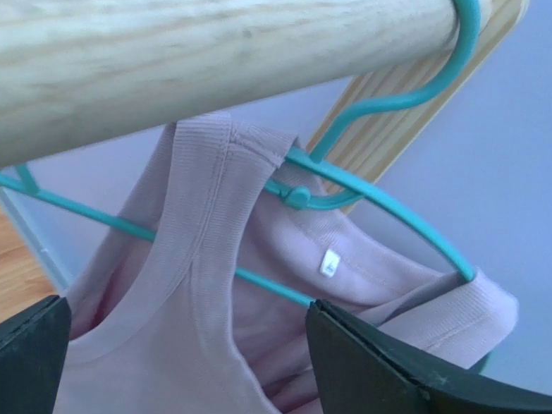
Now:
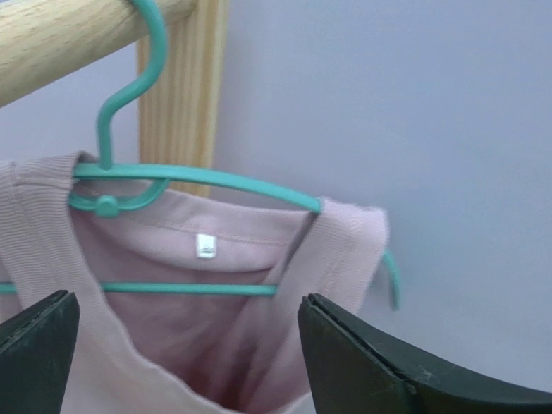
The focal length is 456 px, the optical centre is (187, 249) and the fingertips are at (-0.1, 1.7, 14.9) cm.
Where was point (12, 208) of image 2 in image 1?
[215, 162]
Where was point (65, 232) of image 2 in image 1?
[245, 204]
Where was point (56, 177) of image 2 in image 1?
[271, 150]
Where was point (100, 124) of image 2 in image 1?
[339, 120]
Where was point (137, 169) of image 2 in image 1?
[340, 174]
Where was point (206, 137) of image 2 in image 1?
[386, 166]
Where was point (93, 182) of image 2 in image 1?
[289, 167]
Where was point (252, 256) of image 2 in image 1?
[358, 288]
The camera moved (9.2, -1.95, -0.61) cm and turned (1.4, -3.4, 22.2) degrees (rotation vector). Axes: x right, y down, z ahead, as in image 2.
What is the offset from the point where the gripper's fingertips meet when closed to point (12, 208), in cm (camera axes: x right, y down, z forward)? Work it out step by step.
Match in image 1: (215, 162)
Lens distortion: small
Corrected for the turn = (215, 162) rotated by (-1.4, 3.4, -22.2) degrees = (209, 164)
Parallax in x = 209 - 12 = 197 px
Pixels from centre = 209 - 187 = 22 px
Depth = (focal length * move right - pixels from centre * move ahead) / parallax = (456 * 9.2 - 22 * (-0.61)) / 197 = (4195.2 - (-13.42)) / 197 = 4208.62 / 197 = 21.4 cm
Right of the camera = (x - centre x) * depth / focal length = (12 - 187) * 21.4 / 456 = -8.2 cm
Down from the camera = (y - centre y) * depth / focal length = (208 - 249) * 21.4 / 456 = -1.9 cm
Offset = (right, down, depth) - fingertips = (-8.2, -1.9, 21.4) - (-0.1, 1.7, 14.9) = (-8.1, -3.6, 6.5) cm
Between the fingers? no
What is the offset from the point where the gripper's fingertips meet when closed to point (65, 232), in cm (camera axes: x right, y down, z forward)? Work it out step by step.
Match in image 1: (245, 204)
Lens distortion: small
Corrected for the turn = (245, 204) rotated by (-1.4, 3.4, -22.2) degrees = (252, 191)
Parallax in x = 252 - 65 = 187 px
Pixels from centre = 252 - 187 = 65 px
Depth = (focal length * move right - pixels from centre * move ahead) / parallax = (456 * 9.2 - 65 * (-0.61)) / 187 = (4195.2 - (-39.65)) / 187 = 4234.85 / 187 = 22.6 cm
Right of the camera = (x - centre x) * depth / focal length = (65 - 187) * 22.6 / 456 = -6.0 cm
Down from the camera = (y - centre y) * depth / focal length = (232 - 249) * 22.6 / 456 = -0.8 cm
Offset = (right, down, depth) - fingertips = (-6.0, -0.8, 22.6) - (-0.1, 1.7, 14.9) = (-5.9, -2.5, 7.7) cm
Between the fingers? no
